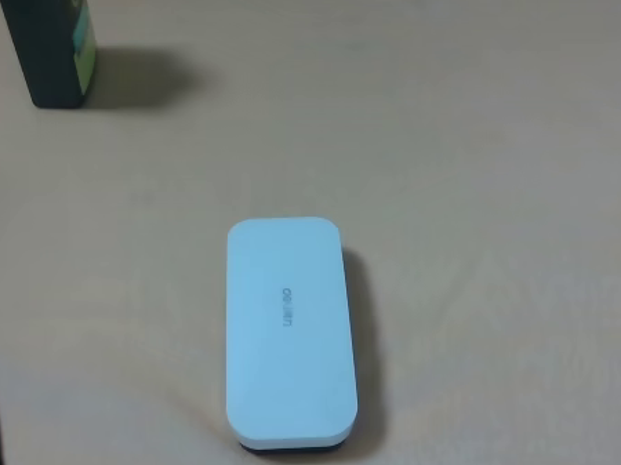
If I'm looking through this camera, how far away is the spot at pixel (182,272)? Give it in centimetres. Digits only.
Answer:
44
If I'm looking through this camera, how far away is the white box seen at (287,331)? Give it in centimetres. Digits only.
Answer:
39
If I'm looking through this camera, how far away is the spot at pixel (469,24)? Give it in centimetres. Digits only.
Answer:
58
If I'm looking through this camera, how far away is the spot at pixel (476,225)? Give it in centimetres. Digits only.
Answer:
46
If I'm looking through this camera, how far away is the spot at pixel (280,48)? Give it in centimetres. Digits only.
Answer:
57
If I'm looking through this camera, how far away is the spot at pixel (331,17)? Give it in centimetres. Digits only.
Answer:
59
